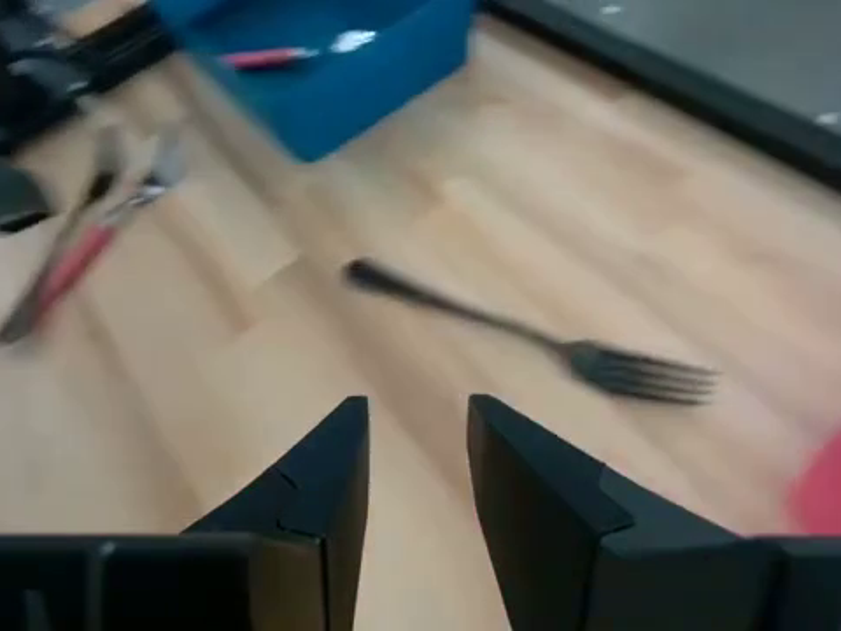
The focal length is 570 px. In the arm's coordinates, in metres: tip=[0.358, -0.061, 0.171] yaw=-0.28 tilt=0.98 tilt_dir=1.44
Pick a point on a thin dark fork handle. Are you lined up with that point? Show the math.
Thin dark fork handle: pixel (365, 272)
Going straight down, the gripper lands at: (484, 581)
Error right in the image ≈ -0.052 m
Error up in the image ≈ 0.178 m
Image right, in the arm's axes = (cos(yaw), sin(yaw)) = (cos(-0.28), sin(-0.28)) = (0.961, -0.276)
Image up, in the arm's axes = (-sin(yaw), cos(yaw)) = (0.276, 0.961)
Move = error right × image right + error up × image up = -0.052 × (0.961, -0.276) + 0.178 × (0.276, 0.961) = (-0.001, 0.185) m
Goal = tip + move = (0.358, -0.061) + (-0.001, 0.185) = (0.357, 0.124) m
Distance to move = √((-0.001)² + 0.185²) = 0.185 m
Lined up (within 0.02 m)? 0.185 ≥ 0.02, so no
